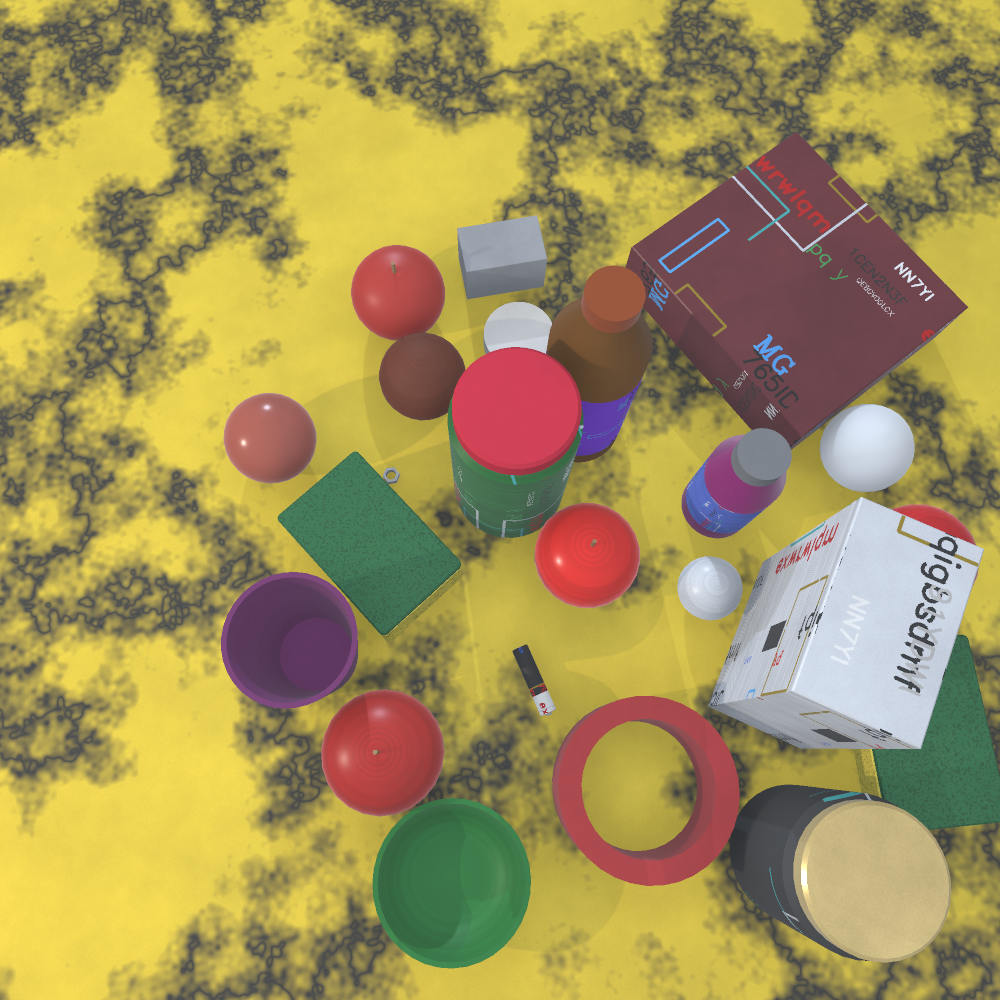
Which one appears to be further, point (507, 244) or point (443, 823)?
point (507, 244)

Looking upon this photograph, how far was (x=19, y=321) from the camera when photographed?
2.073ft

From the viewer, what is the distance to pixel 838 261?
601mm

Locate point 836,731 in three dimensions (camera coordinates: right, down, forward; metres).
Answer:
(0.170, 0.117, 0.461)

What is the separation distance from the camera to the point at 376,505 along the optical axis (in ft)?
1.838

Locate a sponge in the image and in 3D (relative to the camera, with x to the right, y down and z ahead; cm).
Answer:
(372,545), at (-7.7, 2.8, 55.4)

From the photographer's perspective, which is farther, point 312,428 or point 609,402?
point 312,428

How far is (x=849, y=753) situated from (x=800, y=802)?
0.109 m

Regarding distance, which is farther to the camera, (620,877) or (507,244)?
(507,244)

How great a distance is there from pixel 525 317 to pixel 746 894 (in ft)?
1.273

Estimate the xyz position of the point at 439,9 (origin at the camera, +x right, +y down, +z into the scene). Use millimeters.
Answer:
(-47, -380, 707)

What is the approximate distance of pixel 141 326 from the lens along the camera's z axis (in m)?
0.633

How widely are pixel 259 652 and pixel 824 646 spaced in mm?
315

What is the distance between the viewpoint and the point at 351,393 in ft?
2.042

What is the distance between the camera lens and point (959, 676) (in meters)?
0.545

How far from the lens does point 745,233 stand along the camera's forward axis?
60.5 cm

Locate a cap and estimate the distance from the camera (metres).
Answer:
(517, 327), 0.620 metres

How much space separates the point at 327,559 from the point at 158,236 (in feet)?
0.926

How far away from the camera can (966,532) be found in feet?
1.793
